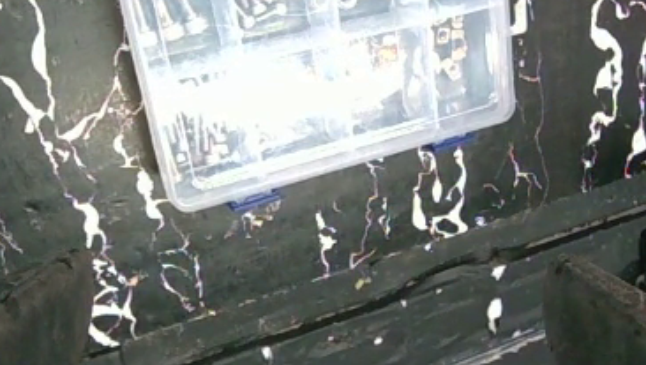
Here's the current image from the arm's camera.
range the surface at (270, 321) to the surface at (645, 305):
38.2 cm.
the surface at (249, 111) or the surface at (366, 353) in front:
The surface at (249, 111).
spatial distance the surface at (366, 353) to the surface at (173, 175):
20.6 cm.
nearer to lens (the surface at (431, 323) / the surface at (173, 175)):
The surface at (173, 175).
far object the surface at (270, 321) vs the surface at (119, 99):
The surface at (270, 321).
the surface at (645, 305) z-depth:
11.0 cm.
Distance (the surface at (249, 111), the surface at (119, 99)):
7.1 cm.
